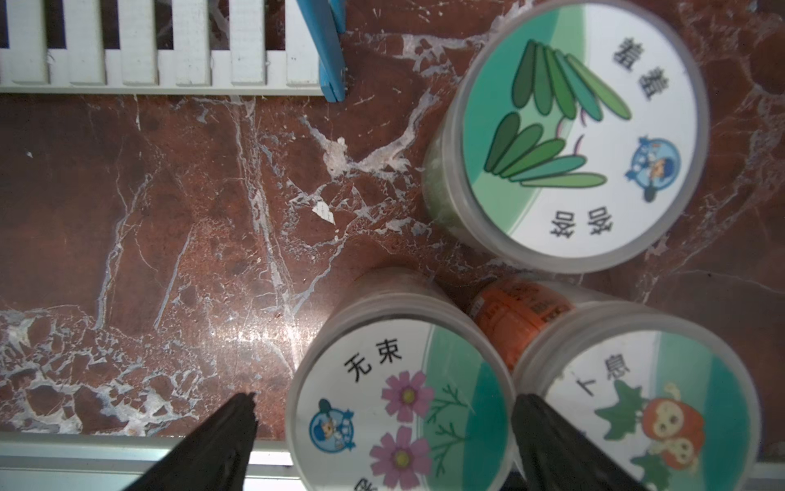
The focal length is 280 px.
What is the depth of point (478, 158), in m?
0.092
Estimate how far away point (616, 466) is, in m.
0.064
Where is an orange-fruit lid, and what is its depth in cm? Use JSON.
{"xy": [637, 408], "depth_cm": 9.7}
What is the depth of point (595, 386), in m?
0.097
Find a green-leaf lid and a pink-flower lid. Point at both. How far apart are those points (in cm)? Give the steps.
Green-leaf lid: pixel (582, 140), depth ≈ 9.0 cm
Pink-flower lid: pixel (399, 404), depth ≈ 9.8 cm
Gap in the image plane ≈ 10.3 cm
Depth gap = 9.8 − 9.0 = 0.8 cm
Straight-line distance = √(gap in the image plane² + depth gap²) = √(10.3² + 0.8²) = 10.3 cm
